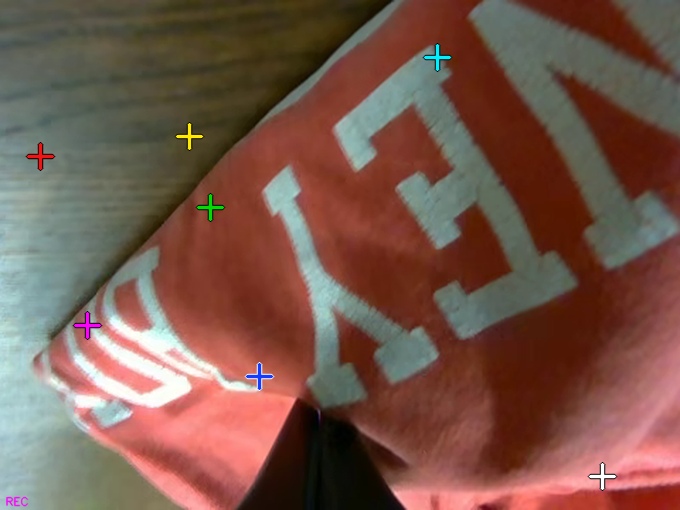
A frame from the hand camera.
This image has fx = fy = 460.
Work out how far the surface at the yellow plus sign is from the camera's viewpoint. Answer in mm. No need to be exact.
about 100 millimetres

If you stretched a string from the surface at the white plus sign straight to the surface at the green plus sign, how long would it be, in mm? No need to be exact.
about 86 millimetres

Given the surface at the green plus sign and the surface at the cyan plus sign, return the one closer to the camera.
the surface at the cyan plus sign

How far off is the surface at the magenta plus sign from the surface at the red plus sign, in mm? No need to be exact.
about 39 millimetres

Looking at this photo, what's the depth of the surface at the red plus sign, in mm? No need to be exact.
about 96 millimetres

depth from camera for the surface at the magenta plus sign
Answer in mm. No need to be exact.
about 106 millimetres

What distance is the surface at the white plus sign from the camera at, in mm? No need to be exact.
about 78 millimetres

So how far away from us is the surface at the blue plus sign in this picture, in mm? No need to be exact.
about 89 millimetres

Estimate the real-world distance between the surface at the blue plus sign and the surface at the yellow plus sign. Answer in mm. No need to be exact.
about 54 millimetres

